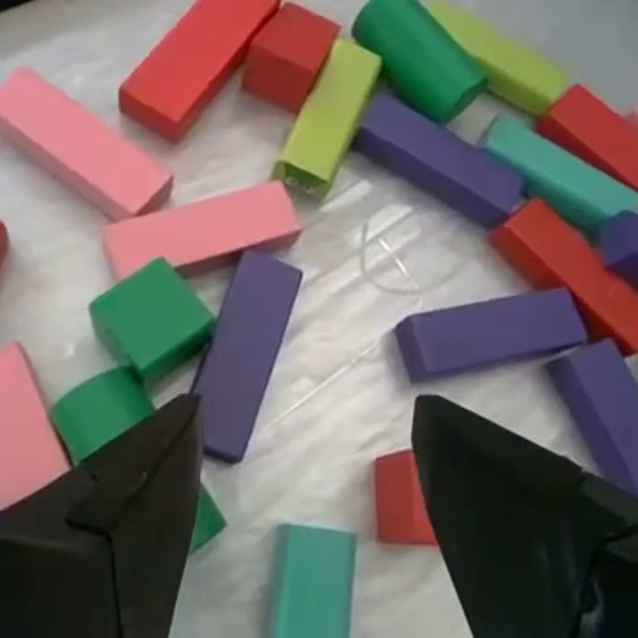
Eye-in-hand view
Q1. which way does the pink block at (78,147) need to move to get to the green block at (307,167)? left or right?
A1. right

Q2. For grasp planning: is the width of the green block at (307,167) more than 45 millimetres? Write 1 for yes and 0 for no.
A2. 0

